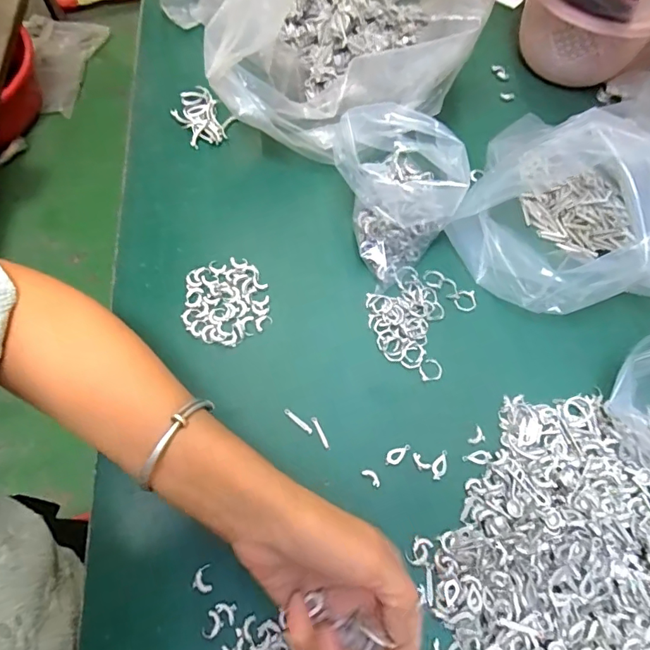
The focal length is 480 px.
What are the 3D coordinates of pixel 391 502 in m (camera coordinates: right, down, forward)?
(0.045, 0.121, 0.330)

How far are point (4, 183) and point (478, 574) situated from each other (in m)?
1.454

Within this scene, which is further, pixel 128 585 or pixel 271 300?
pixel 271 300

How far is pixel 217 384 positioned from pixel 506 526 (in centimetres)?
22.1

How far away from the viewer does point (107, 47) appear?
143.6 centimetres

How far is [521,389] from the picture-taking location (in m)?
0.369

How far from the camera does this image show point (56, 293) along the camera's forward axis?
0.291 m

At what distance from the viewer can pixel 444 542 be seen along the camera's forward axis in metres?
0.321

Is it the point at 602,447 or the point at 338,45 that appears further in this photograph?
the point at 338,45

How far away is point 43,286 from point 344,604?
0.254 meters

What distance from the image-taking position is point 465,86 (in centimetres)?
48.0

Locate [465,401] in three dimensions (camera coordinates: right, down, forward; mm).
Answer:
(105, 58, 362)

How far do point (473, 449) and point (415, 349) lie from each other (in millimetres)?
84

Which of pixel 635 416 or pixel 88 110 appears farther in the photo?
pixel 88 110

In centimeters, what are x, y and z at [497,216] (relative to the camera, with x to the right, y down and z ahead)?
(15.1, -9.5, 42.3)

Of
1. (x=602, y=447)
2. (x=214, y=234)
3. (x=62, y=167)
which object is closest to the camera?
(x=602, y=447)

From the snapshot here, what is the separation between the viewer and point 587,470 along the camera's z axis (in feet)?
1.080

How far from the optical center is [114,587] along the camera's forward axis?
0.302 metres

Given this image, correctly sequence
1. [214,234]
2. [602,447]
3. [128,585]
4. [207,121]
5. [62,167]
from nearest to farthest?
[128,585] < [602,447] < [214,234] < [207,121] < [62,167]

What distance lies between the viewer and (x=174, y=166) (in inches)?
17.16

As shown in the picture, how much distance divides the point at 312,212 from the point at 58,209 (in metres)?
1.130

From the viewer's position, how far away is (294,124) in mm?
419

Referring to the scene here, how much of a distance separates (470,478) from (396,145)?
10.49 inches
